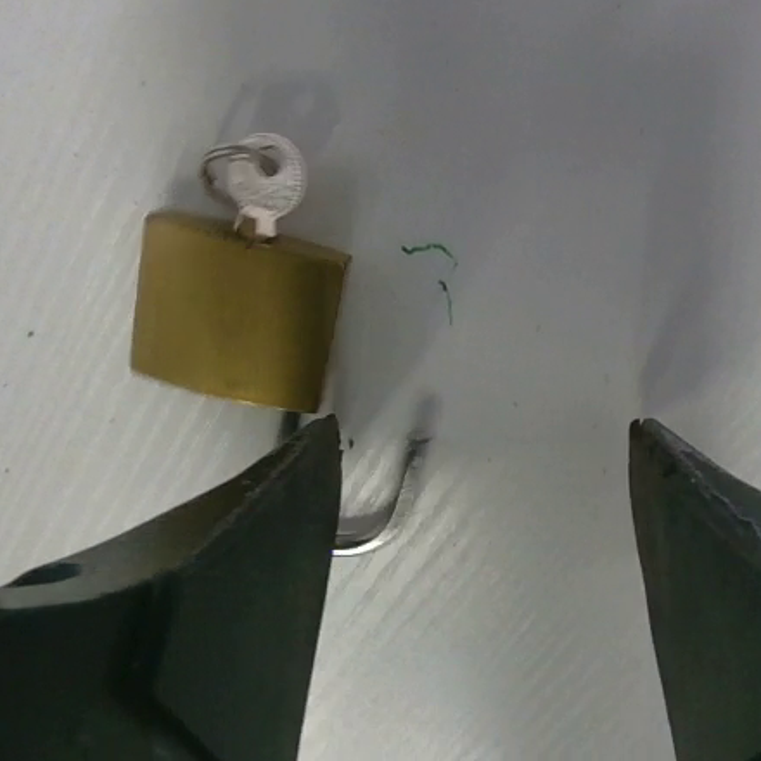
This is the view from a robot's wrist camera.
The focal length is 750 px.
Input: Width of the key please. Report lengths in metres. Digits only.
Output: 0.016
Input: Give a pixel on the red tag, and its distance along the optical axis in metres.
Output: Not found
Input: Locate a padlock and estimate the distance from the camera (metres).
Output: (237,312), 0.134 meters
